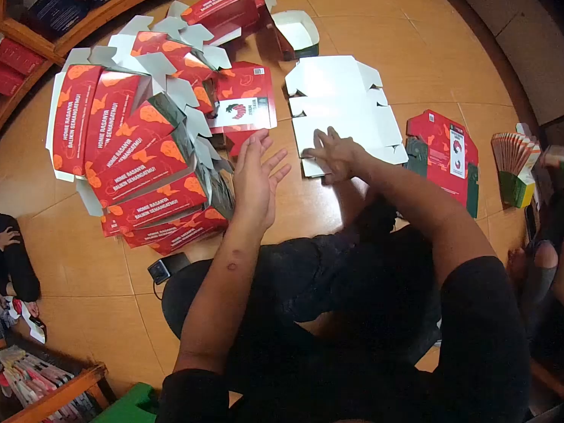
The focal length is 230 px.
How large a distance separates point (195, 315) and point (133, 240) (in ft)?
0.669

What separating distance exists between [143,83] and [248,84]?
0.859 feet

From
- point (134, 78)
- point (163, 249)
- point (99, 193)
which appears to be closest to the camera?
point (134, 78)

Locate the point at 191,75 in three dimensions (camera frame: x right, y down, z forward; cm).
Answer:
(-15.4, -24.4, 34.0)

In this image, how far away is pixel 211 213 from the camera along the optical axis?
39.9 cm

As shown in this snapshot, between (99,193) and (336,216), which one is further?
(336,216)

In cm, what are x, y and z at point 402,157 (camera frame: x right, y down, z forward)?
(32.7, -14.5, 55.4)

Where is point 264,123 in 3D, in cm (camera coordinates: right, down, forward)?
(-3.7, -19.9, 50.0)

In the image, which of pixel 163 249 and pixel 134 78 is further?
pixel 163 249

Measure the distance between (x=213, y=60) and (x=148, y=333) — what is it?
82.1 centimetres

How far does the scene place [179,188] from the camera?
0.328m

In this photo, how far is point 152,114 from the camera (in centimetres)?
25.6

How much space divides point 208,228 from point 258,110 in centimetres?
28.6

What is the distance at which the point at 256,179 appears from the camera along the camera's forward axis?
0.301m

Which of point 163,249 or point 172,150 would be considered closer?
point 172,150

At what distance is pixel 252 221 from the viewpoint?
30.1 centimetres

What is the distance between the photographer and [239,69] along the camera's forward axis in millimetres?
493

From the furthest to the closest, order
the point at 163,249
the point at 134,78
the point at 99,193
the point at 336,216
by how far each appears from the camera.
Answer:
1. the point at 336,216
2. the point at 163,249
3. the point at 99,193
4. the point at 134,78

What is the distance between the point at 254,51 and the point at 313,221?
55.7 cm

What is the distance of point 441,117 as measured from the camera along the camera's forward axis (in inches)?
22.38

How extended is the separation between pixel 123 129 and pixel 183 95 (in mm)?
137

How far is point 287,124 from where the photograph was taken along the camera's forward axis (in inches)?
23.35

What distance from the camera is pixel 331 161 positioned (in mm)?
513
